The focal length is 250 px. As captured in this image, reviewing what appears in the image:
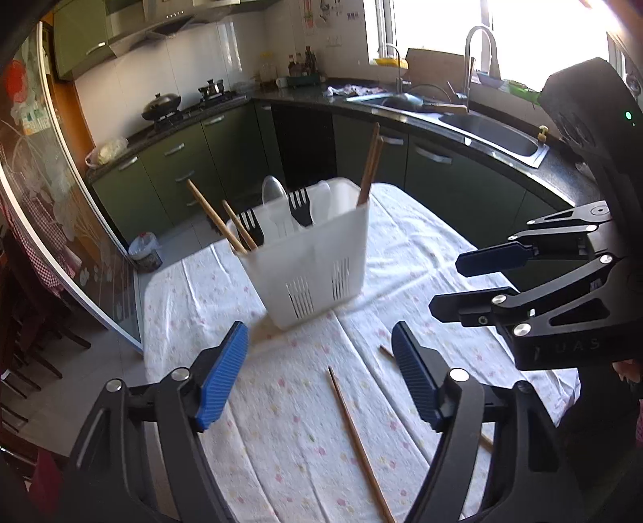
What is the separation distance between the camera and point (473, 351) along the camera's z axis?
0.275 meters

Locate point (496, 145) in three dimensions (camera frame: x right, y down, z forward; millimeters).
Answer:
(512, -340, 519)

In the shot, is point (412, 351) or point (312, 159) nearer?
point (412, 351)

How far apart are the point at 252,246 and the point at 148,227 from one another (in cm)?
179.3

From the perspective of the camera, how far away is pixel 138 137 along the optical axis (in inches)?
52.04

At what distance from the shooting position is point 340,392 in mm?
267

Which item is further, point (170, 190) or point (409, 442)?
point (170, 190)

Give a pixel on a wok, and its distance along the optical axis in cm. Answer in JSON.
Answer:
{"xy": [161, 106], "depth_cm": 118.0}

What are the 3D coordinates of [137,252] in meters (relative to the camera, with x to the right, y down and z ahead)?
(-1.255, -0.074, 1.376)

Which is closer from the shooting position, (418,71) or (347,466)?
(347,466)

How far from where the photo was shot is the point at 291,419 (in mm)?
252

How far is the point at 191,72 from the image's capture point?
139.6 centimetres

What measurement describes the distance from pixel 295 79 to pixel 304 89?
0.255 metres

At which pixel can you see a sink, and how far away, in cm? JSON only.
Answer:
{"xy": [494, 133], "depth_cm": 72.5}

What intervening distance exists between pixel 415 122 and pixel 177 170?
1.528 meters

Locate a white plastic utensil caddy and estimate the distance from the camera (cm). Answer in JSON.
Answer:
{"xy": [322, 258], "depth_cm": 26.1}

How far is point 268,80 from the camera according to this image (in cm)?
176.0

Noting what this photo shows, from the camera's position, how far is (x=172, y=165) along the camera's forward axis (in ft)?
4.558

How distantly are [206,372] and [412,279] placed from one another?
1.118 feet

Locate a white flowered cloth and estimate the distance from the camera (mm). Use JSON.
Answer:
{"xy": [281, 423], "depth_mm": 249}

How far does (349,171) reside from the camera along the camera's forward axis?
42.14 inches
